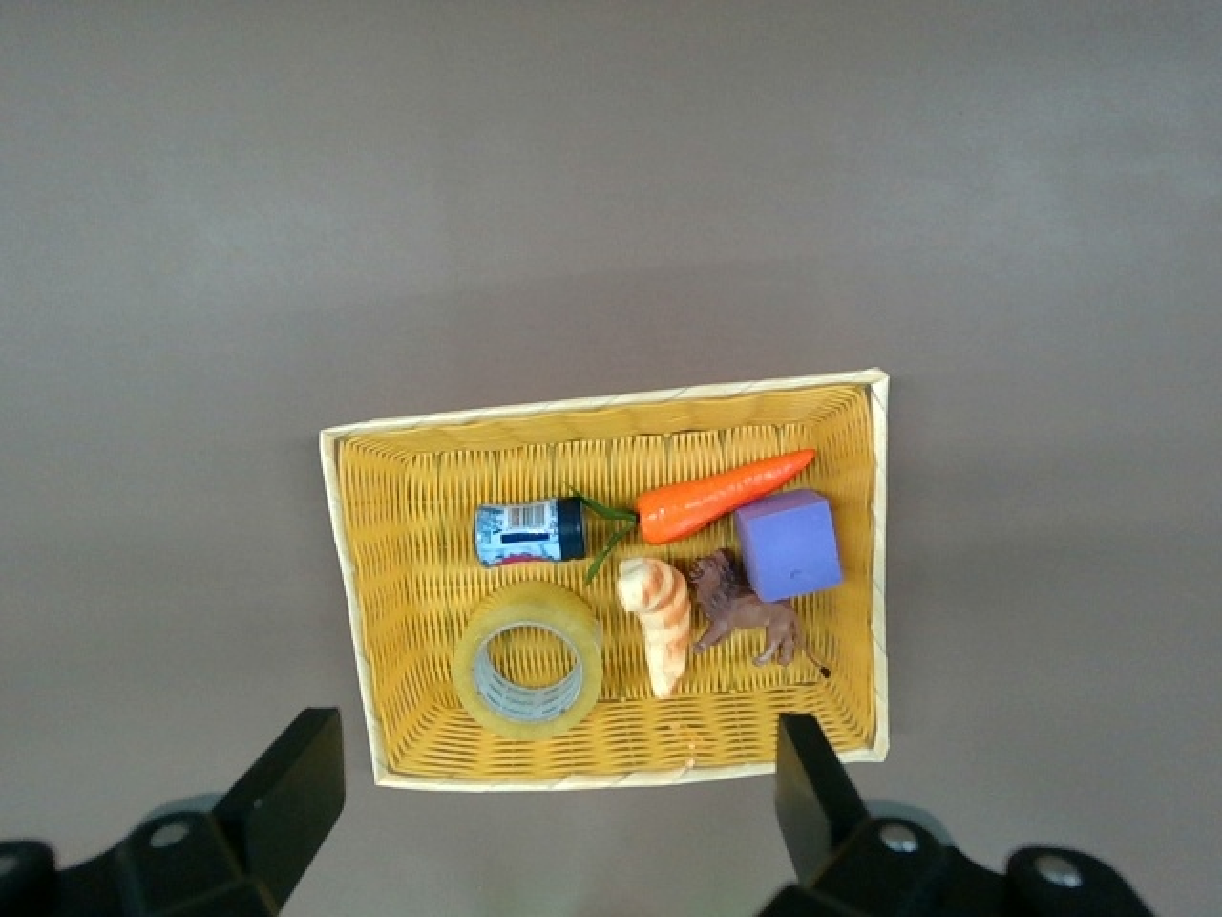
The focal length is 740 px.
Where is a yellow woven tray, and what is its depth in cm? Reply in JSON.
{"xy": [409, 478], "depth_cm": 56.5}
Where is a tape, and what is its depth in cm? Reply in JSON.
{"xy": [520, 711], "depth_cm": 56.2}
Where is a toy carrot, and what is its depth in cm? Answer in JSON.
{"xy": [673, 511], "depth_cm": 53.7}
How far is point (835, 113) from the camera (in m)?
0.524
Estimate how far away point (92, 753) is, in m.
0.612
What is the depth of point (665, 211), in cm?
53.6
